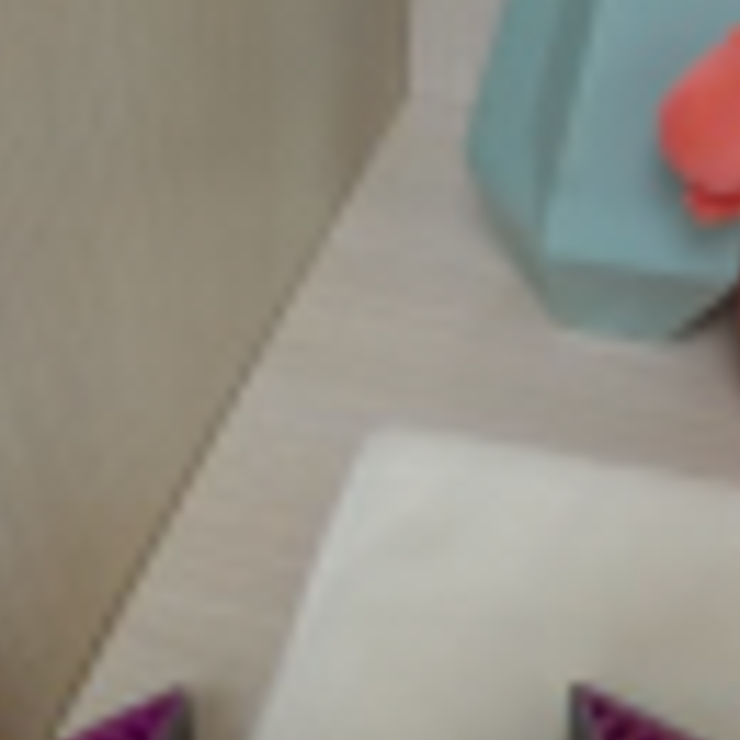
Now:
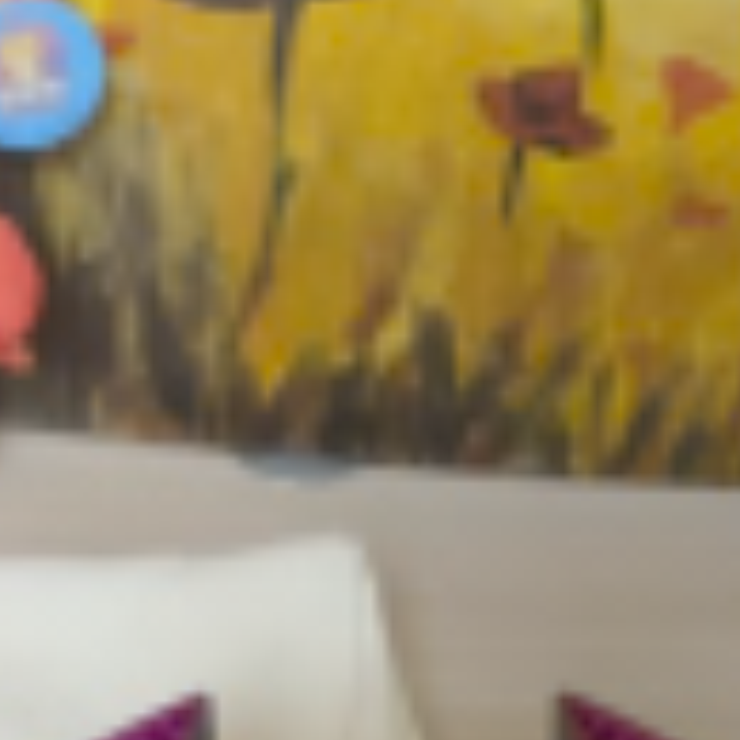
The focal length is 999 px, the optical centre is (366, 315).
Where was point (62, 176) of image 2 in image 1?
out of view
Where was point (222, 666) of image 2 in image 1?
out of view
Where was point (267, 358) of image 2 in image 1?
out of view
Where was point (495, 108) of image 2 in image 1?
out of view
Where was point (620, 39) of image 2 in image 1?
out of view
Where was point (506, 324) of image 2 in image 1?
out of view
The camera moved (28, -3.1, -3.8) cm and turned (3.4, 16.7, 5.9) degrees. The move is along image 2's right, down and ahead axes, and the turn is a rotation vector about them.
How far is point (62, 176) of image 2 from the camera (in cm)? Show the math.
Match in image 1: out of view, so can't triangulate
Depth: about 33.8 cm
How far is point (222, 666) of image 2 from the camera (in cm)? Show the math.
Match in image 1: out of view, so can't triangulate
Depth: about 29.2 cm
